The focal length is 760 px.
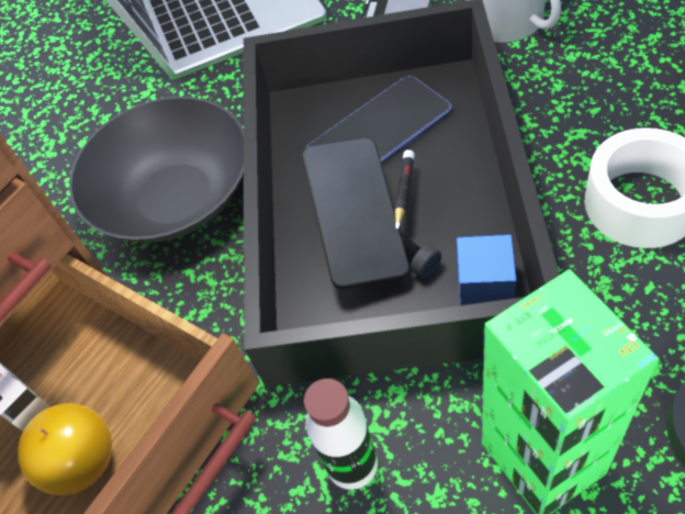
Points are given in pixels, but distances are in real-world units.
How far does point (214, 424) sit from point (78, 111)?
18.63 inches

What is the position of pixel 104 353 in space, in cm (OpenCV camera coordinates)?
(-22.2, 9.0, 71.3)

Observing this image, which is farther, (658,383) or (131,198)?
(131,198)

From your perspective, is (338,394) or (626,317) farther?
(626,317)

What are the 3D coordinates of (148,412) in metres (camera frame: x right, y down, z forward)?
(-0.171, 0.137, 0.673)

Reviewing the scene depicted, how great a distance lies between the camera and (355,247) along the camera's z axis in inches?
27.62

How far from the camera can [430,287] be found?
2.331ft

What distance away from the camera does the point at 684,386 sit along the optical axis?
604mm

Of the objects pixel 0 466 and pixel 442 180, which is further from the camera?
pixel 442 180

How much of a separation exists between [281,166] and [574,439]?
464mm

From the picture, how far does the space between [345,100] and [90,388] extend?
410 mm

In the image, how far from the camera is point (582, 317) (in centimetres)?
44.7

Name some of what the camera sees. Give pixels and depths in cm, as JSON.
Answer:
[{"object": "bowl", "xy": [158, 169], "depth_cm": 83.9}, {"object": "phone", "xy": [392, 118], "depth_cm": 82.3}, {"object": "box", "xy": [559, 390], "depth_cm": 42.5}]

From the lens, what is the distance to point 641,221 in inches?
26.52

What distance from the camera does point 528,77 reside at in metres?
0.842

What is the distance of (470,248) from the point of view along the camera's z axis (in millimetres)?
672

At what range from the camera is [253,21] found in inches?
37.08

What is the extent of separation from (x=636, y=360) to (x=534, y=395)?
0.060m
